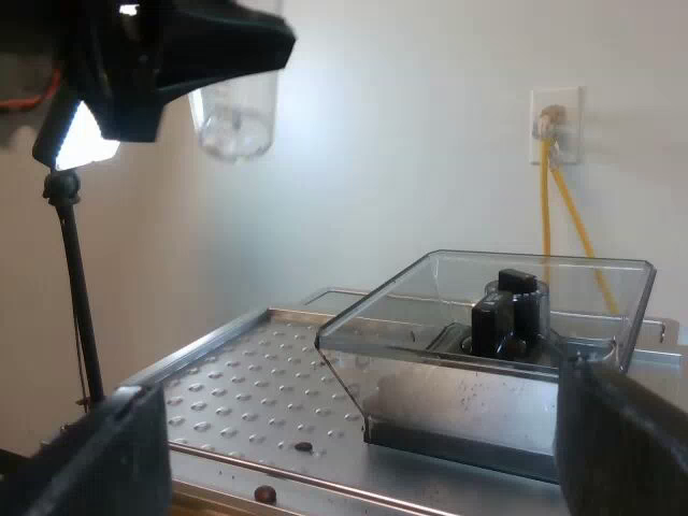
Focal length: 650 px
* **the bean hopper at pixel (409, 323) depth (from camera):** 39.1 centimetres
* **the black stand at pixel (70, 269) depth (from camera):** 121.7 centimetres
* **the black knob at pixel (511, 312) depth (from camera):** 35.4 centimetres
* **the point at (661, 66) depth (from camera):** 101.9 centimetres
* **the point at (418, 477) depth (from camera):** 29.6 centimetres
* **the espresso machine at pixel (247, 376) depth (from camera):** 41.8 centimetres
